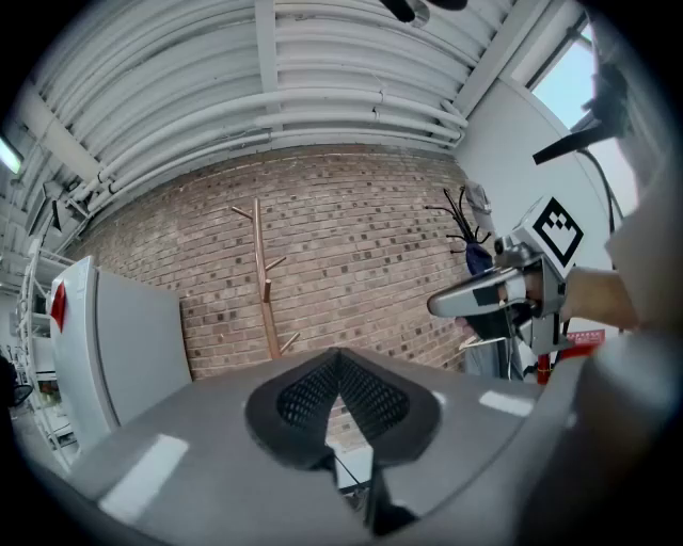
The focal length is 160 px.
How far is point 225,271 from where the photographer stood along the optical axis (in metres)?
0.793

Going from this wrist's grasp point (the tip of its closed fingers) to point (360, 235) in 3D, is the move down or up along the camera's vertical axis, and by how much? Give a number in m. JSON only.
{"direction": "up", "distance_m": 0.278}

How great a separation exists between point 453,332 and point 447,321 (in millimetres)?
88

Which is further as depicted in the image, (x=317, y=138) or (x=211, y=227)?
(x=317, y=138)

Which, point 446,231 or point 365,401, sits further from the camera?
point 446,231

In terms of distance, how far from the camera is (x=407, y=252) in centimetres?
98.7

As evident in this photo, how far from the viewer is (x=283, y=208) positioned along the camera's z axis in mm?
936

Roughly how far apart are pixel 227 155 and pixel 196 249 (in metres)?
0.853

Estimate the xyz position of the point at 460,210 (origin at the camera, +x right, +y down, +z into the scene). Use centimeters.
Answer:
(72.4, -37.0, 80.5)

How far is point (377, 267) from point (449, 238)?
26.86 inches

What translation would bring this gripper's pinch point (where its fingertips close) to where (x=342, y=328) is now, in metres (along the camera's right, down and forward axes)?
(-0.001, 0.250, 0.707)

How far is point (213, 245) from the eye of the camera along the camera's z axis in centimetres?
81.5

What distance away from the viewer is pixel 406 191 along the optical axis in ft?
3.717

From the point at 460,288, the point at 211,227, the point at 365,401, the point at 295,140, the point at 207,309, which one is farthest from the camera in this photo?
the point at 295,140

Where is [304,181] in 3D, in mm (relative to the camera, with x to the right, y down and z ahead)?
(-249, -623, 1012)

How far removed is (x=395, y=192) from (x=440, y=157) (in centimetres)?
101.7

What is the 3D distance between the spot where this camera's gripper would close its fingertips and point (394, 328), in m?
0.847

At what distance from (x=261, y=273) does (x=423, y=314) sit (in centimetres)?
90.1

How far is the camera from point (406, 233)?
1.026 metres

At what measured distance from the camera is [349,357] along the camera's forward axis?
95mm

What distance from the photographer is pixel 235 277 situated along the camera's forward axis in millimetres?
793

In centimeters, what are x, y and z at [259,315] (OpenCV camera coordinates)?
(-42.1, 22.7, 77.0)

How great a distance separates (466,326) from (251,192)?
4.066ft

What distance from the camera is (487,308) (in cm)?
12.3

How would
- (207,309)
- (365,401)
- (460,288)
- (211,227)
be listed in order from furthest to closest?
(211,227)
(207,309)
(460,288)
(365,401)

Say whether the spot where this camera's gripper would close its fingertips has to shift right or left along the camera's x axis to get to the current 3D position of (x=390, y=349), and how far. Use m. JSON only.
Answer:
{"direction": "right", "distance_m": 0.268}

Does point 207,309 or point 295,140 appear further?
point 295,140
